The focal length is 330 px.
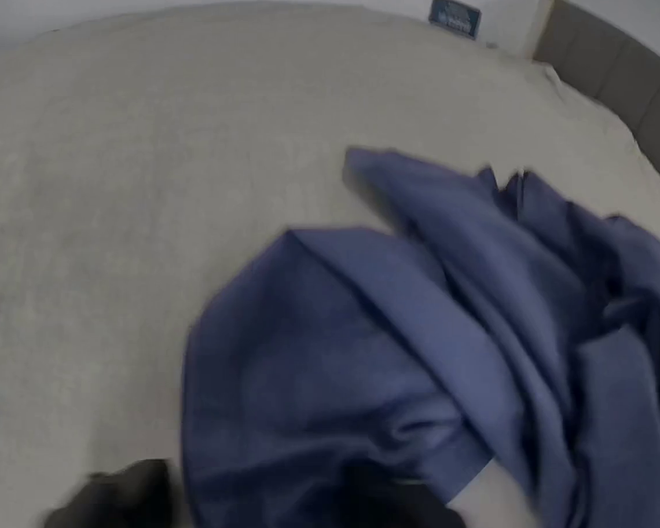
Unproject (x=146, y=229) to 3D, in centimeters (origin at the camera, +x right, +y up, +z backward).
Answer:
(-9.3, 2.1, -15.1)

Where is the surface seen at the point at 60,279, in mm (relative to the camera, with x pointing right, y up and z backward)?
(-130, -2, -124)

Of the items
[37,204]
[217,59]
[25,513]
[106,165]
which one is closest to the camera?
[25,513]

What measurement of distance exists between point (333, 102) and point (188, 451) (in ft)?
0.909

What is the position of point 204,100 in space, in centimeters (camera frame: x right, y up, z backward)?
(-9.5, 14.0, -24.0)

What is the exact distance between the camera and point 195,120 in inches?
8.62

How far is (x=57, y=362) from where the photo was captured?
10.1 centimetres

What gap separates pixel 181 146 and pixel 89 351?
5.78 inches

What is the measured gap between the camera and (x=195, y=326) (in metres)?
0.133

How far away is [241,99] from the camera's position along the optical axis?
0.248 metres

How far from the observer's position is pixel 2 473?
0.065 metres

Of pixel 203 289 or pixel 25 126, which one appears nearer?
pixel 203 289

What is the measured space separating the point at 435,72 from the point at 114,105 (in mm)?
392

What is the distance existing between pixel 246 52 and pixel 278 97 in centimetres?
13.5

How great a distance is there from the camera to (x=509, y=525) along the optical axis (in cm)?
10.5

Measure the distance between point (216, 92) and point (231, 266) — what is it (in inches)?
7.41

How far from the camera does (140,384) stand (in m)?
0.106

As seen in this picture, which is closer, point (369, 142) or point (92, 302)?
point (92, 302)

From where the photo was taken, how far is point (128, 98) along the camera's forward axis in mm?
234

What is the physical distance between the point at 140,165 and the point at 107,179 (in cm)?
2.3

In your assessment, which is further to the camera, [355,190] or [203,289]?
[355,190]

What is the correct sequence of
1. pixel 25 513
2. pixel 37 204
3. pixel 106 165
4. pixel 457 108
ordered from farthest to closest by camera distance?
1. pixel 457 108
2. pixel 106 165
3. pixel 37 204
4. pixel 25 513

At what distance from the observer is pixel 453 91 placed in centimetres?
36.6
